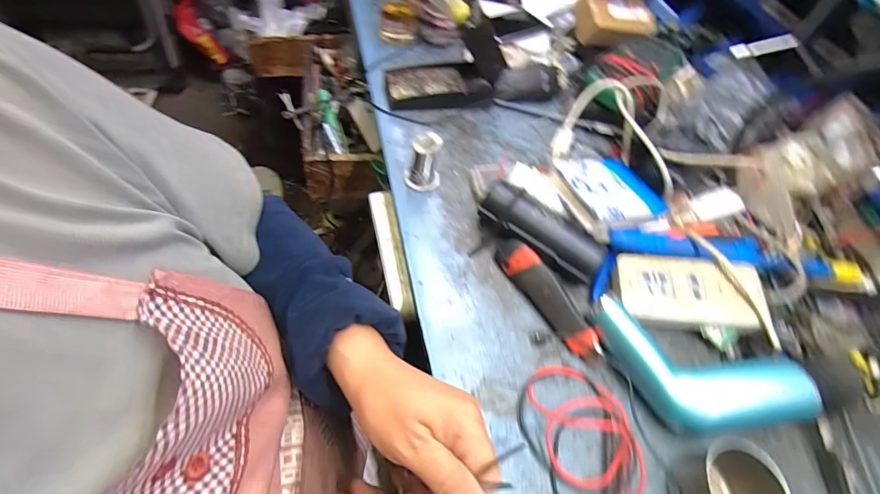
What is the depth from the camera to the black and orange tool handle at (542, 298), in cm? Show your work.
Opposite edges: (502, 241), (596, 355)
Actual size across the view ≈ 16.0 cm
Apparent size = √((596 − 502)² + (355 − 241)²) = 148 px
Focal length ≈ 400 px
Depth = focal length × actual size / apparent size = 400 × 16.0 / 148 = 43.2 cm
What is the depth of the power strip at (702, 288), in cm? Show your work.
Opposite edges: (617, 288), (765, 299)
Actual size across the view ≈ 16.5 cm
Apparent size = √((765 − 617)² + (299 − 288)²) = 148 px
Depth = focal length × actual size / apparent size = 400 × 16.5 / 148 = 44.6 cm
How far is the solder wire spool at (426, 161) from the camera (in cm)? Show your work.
Opposite edges: (426, 131), (420, 192)
Actual size across the view ≈ 7.6 cm
Apparent size = √((426 − 420)² + (192 − 131)²) = 61 px
Depth = focal length × actual size / apparent size = 400 × 7.6 / 61 = 49.8 cm
